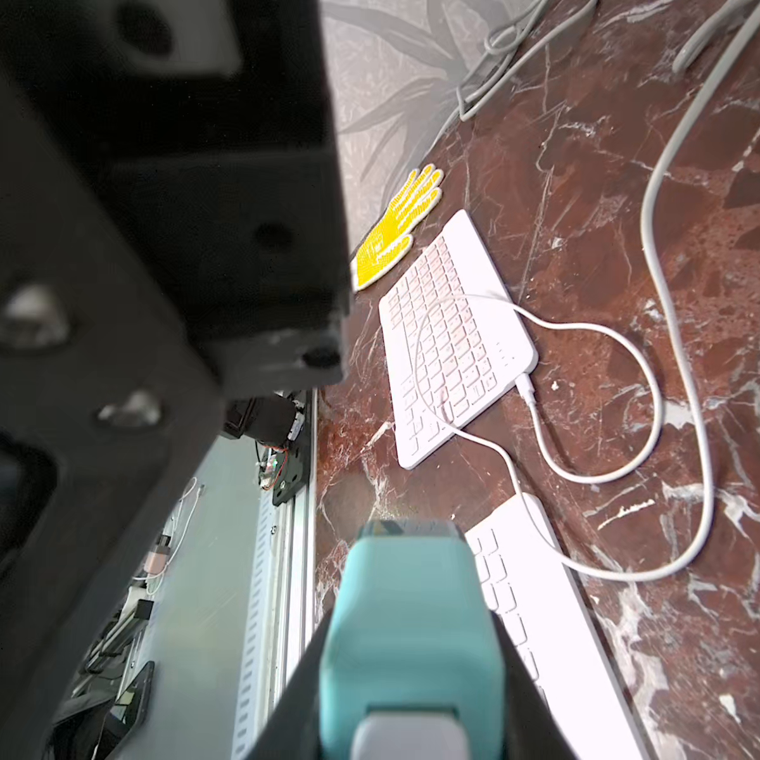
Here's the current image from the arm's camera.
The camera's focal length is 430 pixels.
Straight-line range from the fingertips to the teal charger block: 3.7 centimeters.
